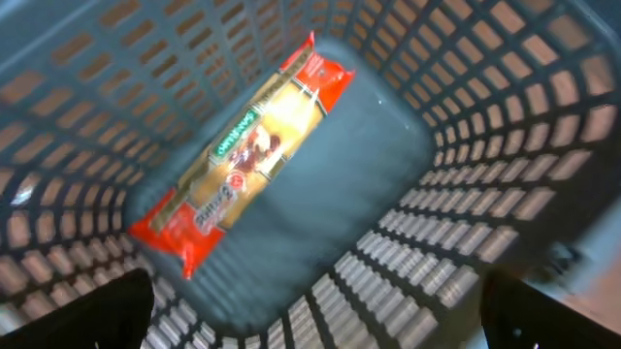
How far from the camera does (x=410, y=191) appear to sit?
381 millimetres

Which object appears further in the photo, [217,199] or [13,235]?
[217,199]

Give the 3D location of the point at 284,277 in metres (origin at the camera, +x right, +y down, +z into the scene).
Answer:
(-0.033, 0.122, 0.376)

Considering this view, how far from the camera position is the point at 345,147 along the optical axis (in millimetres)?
401

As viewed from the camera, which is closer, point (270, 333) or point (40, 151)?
point (40, 151)

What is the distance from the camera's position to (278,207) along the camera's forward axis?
38.8 cm

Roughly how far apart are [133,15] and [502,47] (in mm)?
270

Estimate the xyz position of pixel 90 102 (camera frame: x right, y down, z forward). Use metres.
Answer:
(-0.158, -0.052, 0.223)

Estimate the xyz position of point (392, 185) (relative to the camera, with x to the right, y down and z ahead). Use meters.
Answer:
(0.101, 0.013, 0.399)

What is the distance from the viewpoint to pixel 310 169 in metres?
0.396

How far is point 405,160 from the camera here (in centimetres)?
40.5

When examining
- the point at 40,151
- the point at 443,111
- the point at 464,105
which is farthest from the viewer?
the point at 443,111

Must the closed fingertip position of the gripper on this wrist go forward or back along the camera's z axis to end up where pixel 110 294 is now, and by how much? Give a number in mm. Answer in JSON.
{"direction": "back", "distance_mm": 19}

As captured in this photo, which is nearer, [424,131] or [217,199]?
[217,199]

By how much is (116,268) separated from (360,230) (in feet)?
0.869

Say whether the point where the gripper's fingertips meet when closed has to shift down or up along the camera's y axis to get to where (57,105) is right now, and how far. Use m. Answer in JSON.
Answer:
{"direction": "up", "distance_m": 0.080}

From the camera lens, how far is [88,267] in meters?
0.276

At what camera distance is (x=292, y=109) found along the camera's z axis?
0.367m

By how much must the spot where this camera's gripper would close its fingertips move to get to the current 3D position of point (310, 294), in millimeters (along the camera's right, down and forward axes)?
(-2, 101, 261)

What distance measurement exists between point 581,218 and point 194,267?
335mm

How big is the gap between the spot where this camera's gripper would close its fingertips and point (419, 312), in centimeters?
13.2

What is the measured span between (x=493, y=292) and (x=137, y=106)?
28.1cm

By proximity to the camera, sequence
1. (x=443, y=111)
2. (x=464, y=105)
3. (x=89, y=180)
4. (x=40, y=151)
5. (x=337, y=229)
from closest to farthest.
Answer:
(x=40, y=151) → (x=89, y=180) → (x=464, y=105) → (x=443, y=111) → (x=337, y=229)

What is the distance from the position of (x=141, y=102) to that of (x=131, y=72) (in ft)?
0.126

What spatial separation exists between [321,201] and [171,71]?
21.9 cm

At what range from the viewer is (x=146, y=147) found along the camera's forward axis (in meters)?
0.323

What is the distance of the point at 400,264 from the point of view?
0.260m
